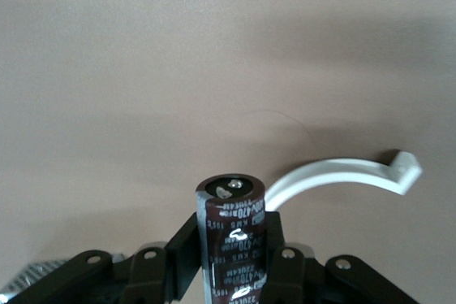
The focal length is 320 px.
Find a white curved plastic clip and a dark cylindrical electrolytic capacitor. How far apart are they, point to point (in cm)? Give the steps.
White curved plastic clip: pixel (395, 177), depth ~ 23.7 cm
Dark cylindrical electrolytic capacitor: pixel (230, 198), depth ~ 12.6 cm
Gap in the image plane ~ 11.7 cm
Depth gap = 23.7 - 12.6 = 11.1 cm
Straight-line distance = sqrt(gap in the image plane**2 + depth gap**2) = sqrt(11.7**2 + 11.1**2) = 16.1 cm
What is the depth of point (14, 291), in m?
0.286
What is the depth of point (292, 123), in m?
0.251
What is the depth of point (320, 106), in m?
0.245
